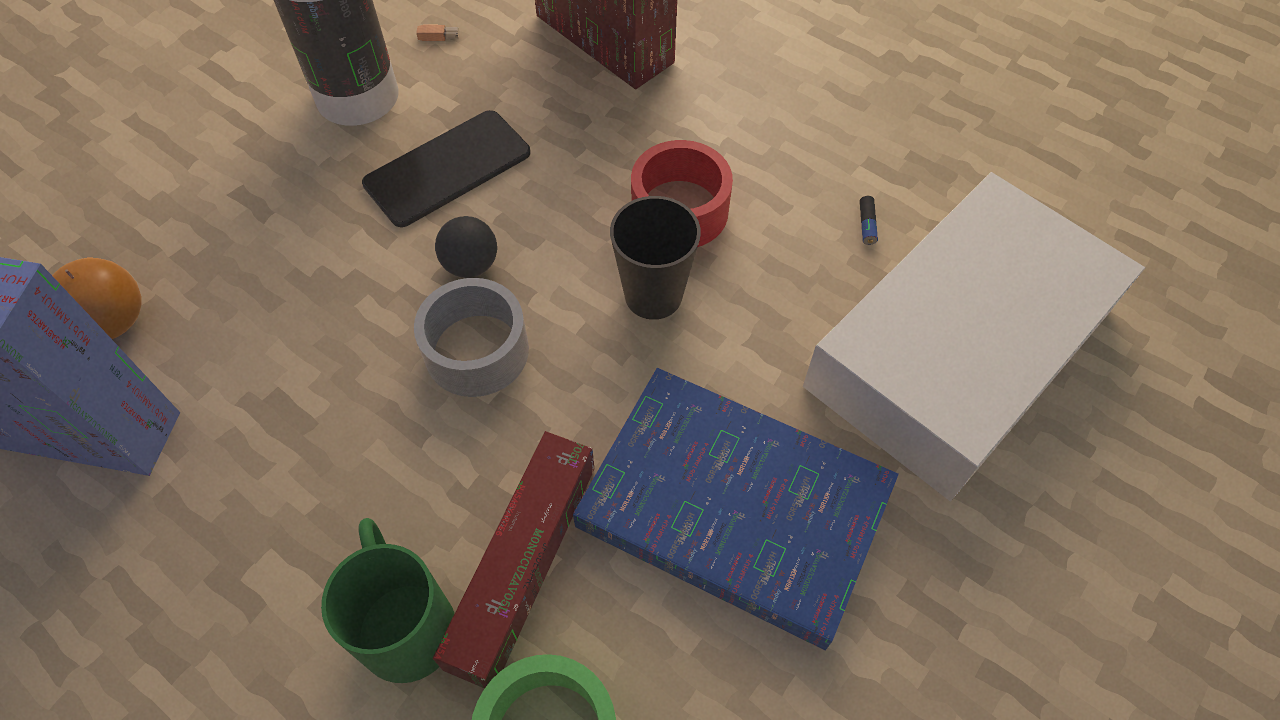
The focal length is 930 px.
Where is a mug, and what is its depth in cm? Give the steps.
Position in the image: (386, 608)
Endpoints: (336, 568), (437, 647)
Apparent size = √((437 − 336)² + (647 − 568)²) = 128 px
Physical size ≈ 8.9 cm
Depth = focal length × physical size ÷ apparent size = 930 × 8.9 ÷ 128 = 64.7 cm
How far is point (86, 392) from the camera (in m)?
0.682
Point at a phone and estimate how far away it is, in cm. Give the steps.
Position in the image: (445, 168)
Endpoints: (378, 205), (513, 129)
Apparent size = √((513 − 378)² + (205 − 129)²) = 155 px
Physical size ≈ 16.0 cm
Depth = focal length × physical size ÷ apparent size = 930 × 16.0 ÷ 155 = 96.0 cm
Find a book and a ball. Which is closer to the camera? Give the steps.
Book: at (738, 506), depth ≈ 73.3 cm
Ball: at (466, 246), depth ≈ 83.4 cm
Comparison: 73.3 < 83.4
Closer to the camera: book
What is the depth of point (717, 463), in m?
0.751
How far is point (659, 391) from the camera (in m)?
0.784
